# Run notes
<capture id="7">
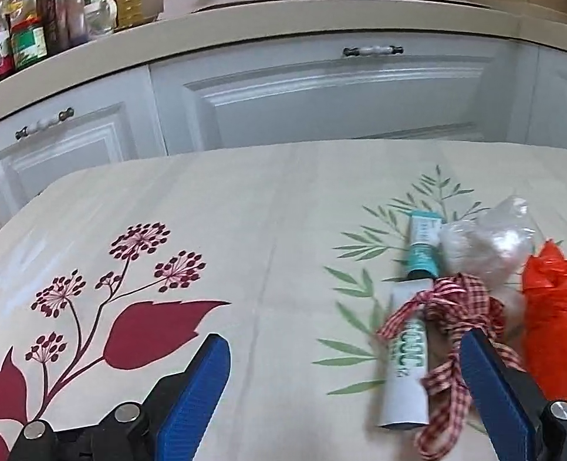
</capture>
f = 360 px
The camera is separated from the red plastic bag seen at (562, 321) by 11.9 centimetres.
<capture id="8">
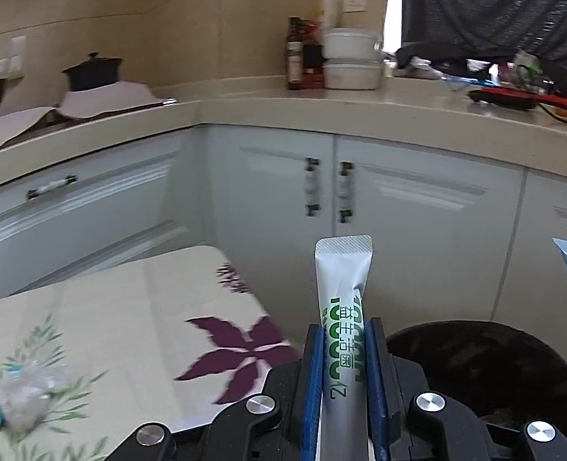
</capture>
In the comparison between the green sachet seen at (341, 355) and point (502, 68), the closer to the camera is the green sachet seen at (341, 355).
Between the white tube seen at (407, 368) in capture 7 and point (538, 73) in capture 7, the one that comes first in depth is the white tube seen at (407, 368) in capture 7.
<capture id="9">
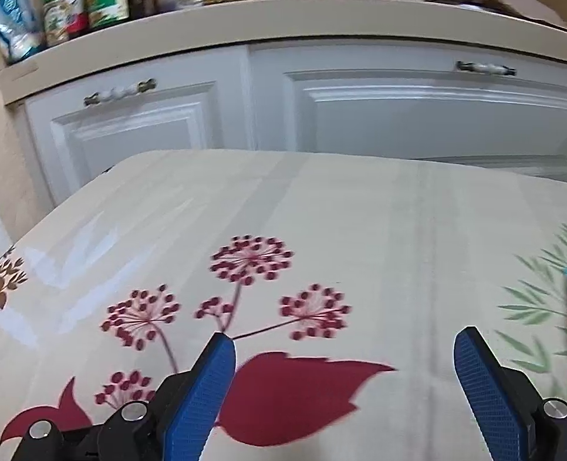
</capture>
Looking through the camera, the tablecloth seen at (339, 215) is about 28.5 centimetres away.
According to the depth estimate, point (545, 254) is 21.9 centimetres from the camera.
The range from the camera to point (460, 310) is 18.9 centimetres.
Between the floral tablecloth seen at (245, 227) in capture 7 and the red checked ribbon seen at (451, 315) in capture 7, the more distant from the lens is the floral tablecloth.
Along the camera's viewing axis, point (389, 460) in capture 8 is 6.0 centimetres out.
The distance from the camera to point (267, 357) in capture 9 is 18.0 centimetres.
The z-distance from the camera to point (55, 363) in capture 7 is 19.2 centimetres.
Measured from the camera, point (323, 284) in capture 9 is 22.2 centimetres away.
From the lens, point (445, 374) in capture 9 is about 15.6 centimetres away.
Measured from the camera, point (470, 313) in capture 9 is 18.5 centimetres away.
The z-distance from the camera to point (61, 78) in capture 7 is 46.9 centimetres.
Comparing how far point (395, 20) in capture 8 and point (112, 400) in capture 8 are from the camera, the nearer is point (112, 400) in capture 8.
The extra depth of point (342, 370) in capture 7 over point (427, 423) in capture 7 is 4.2 centimetres.
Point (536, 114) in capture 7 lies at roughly 67.6 centimetres from the camera.
